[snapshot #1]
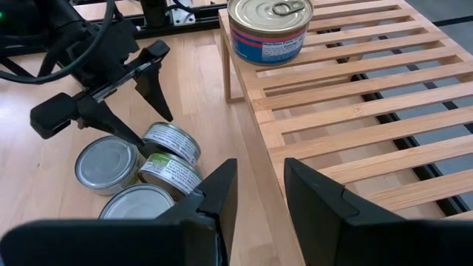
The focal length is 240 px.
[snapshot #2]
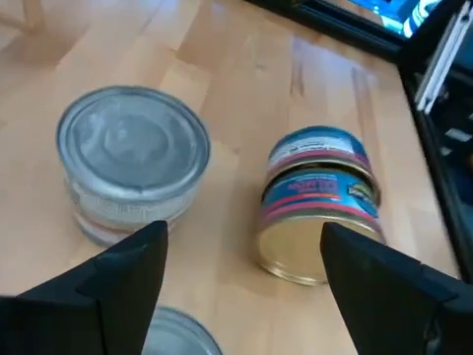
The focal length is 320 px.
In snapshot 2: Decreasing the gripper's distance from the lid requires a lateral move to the left.
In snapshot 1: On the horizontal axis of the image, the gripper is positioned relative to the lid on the right.
